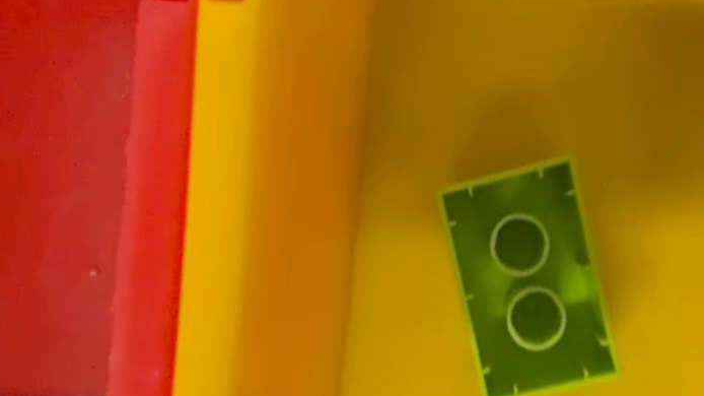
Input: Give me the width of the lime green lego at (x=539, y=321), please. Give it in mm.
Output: Looks like 30 millimeters.
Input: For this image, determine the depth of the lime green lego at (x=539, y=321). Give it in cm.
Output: It's about 15.4 centimeters away.
